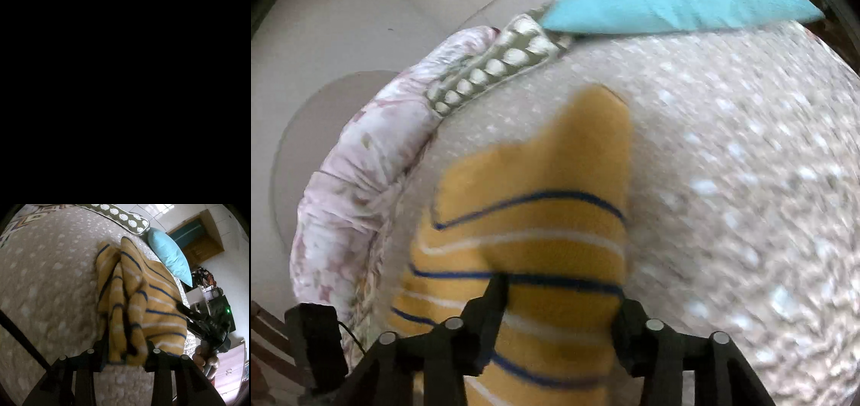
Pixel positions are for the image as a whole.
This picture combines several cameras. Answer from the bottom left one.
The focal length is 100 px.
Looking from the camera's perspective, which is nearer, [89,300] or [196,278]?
[89,300]

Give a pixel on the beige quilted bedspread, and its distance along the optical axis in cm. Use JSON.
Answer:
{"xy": [46, 281], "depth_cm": 9.6}

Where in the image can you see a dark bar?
(23, 337)

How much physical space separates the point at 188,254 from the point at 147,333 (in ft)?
10.869

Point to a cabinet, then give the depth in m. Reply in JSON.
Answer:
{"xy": [195, 296], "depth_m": 1.454}

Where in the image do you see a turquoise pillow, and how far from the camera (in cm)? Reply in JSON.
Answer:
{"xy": [169, 255], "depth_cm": 40.6}

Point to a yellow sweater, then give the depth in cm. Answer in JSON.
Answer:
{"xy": [155, 300], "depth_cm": 13.9}

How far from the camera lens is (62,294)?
109 millimetres

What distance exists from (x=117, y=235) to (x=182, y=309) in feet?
1.094

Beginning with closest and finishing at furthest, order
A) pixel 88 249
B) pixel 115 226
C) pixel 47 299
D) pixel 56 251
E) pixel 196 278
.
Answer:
pixel 47 299, pixel 56 251, pixel 88 249, pixel 115 226, pixel 196 278

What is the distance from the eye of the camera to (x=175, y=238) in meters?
2.117

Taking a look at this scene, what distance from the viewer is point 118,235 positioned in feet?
0.958

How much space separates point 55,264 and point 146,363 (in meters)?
0.178

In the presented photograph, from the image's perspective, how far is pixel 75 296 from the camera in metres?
0.121

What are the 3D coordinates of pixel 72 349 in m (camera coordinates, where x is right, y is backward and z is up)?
(-0.060, -0.094, -0.049)

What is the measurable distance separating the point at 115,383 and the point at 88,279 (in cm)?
16.7

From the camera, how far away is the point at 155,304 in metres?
0.136

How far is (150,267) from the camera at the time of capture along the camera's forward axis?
0.167 meters

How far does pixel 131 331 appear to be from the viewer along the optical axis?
0.282ft

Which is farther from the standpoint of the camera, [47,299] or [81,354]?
[47,299]

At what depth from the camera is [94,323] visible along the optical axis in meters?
0.126

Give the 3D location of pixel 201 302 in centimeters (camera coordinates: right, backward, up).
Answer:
(145.1, -135.8, 10.2)
